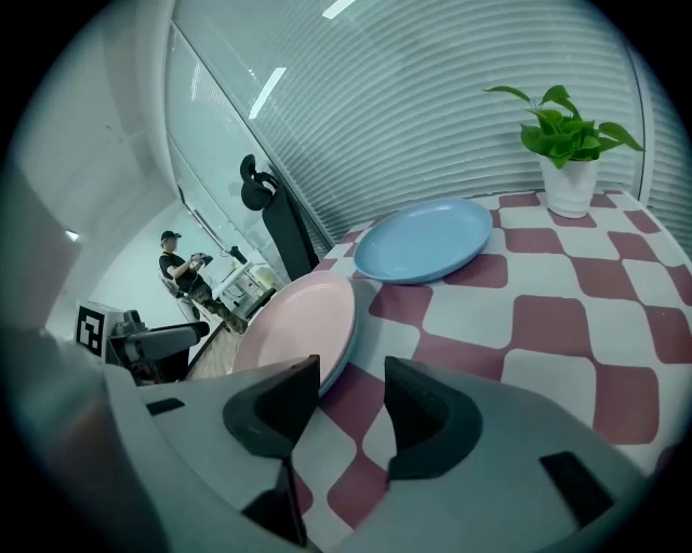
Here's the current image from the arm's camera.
camera depth of the spot at (269, 193) (cm) = 49.5
lens-to-spot at (217, 167) distance (cm) = 78.8
the spot at (427, 239) depth estimate (cm) = 28.6
the spot at (228, 238) z distance from camera (cm) = 173.1
estimated depth of the spot at (288, 261) (cm) = 79.9
